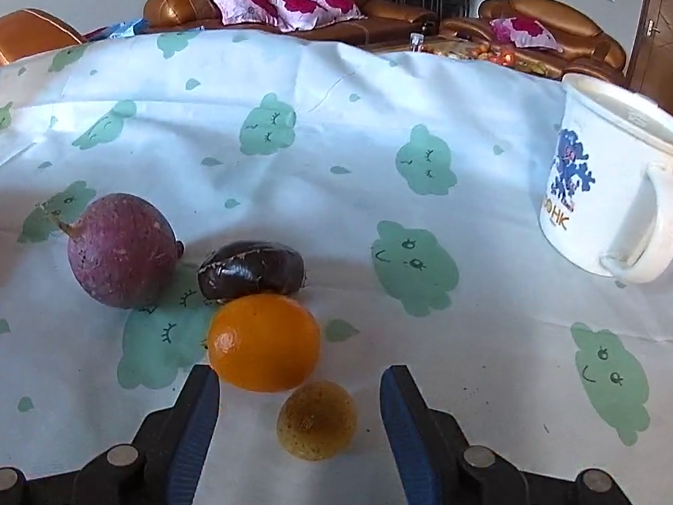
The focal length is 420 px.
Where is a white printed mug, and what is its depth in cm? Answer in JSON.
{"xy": [625, 160], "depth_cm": 15.4}
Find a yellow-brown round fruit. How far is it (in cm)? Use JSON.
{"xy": [316, 421], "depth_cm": 12.4}
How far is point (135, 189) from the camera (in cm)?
25.5
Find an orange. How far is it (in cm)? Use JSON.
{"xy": [263, 338], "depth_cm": 13.7}
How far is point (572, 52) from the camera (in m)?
2.375
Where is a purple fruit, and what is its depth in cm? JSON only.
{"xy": [123, 249], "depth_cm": 15.4}
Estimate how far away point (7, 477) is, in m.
0.061
